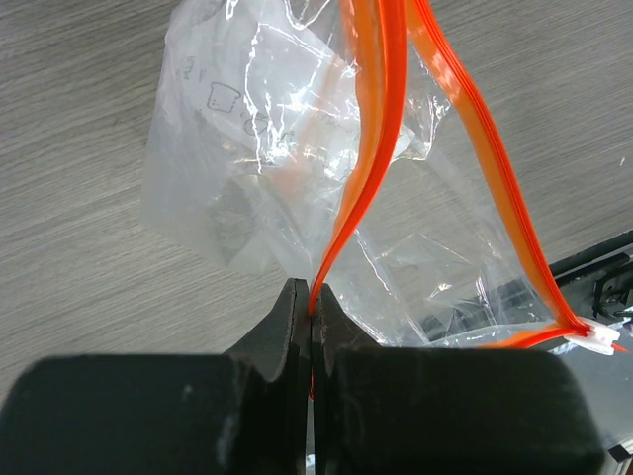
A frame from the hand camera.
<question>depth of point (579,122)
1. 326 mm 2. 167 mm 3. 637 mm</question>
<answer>1</answer>
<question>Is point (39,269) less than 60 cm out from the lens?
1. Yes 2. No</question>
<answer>1</answer>
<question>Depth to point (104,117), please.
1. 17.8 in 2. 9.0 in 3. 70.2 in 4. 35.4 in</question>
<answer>2</answer>
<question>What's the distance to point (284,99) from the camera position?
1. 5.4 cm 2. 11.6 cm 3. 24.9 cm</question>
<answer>3</answer>
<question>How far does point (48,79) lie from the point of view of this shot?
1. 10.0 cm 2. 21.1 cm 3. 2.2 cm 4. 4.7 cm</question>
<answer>2</answer>
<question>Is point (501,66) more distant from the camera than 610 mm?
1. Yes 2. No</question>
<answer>2</answer>
